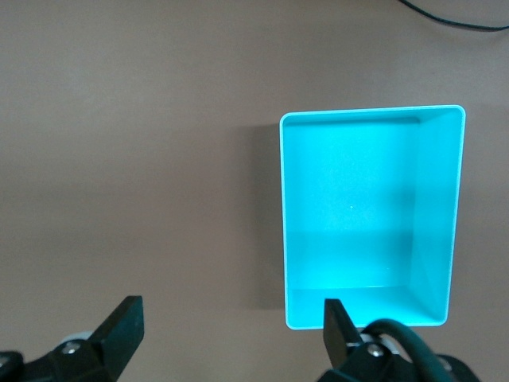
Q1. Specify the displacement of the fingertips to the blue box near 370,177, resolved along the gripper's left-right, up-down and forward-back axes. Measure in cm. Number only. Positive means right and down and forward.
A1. [20.4, -4.4, 35.4]

